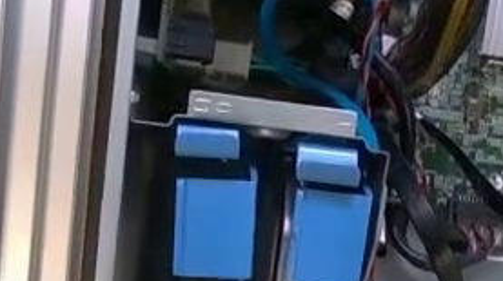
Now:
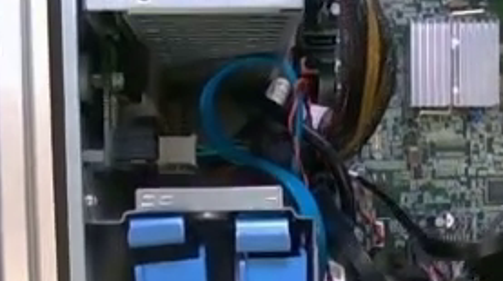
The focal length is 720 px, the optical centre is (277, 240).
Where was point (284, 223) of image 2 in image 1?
[353, 155]
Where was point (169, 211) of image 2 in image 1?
[225, 121]
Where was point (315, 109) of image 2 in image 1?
[384, 37]
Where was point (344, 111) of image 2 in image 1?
[418, 43]
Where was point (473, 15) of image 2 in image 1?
out of view
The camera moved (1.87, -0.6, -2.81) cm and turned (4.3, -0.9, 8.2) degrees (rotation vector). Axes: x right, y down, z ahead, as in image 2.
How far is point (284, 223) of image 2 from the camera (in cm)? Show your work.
Same point in image 1: (353, 155)
Lens distortion: small
With the camera's turn undone = (353, 155) rotated by (-4.3, 0.9, -8.2) degrees = (355, 198)
Disparity in x = 355 - 284 = 71 px
Pixels from centre = 355 - 277 = 78 px
Depth = (focal length * move right - pixels from centre * move ahead) / disparity = (720 * 1.87 - 78 * (-2.81)) / 71 = (1346.4 - (-219.18)) / 71 = 1565.58 / 71 = 22.1 cm
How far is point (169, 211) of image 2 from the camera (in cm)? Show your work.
Same point in image 1: (225, 121)
Lens distortion: small
With the camera's turn undone = (225, 121) rotated by (-4.3, 0.9, -8.2) degrees = (224, 184)
Disparity in x = 224 - 169 = 55 px
Pixels from centre = 224 - 277 = -53 px
Depth = (focal length * move right - pixels from centre * move ahead) / disparity = (720 * 1.87 - (-53) * (-2.81)) / 55 = (1346.4 - 148.93) / 55 = 1197.47 / 55 = 21.8 cm
